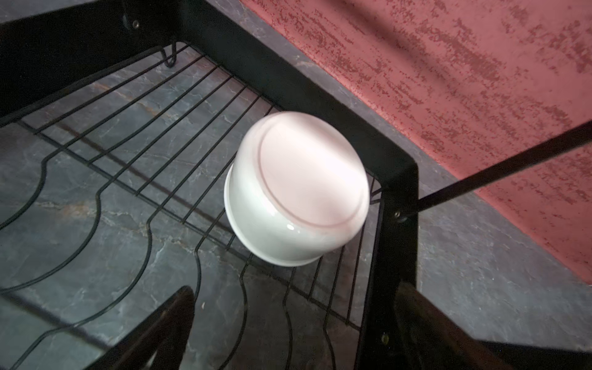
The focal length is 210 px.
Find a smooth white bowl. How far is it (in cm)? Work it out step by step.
Position in the image: (298, 189)
Endpoints: (257, 122), (327, 252)
Span in pixels = √((327 − 257)² + (252 − 122)²) = 148 px
Real span ≈ 9.3 cm
Depth = focal length × real span ÷ span in pixels = 210 × 9.3 ÷ 148 = 13.2 cm
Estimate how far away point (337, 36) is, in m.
0.343
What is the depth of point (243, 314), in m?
0.157
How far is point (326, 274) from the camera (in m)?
0.195
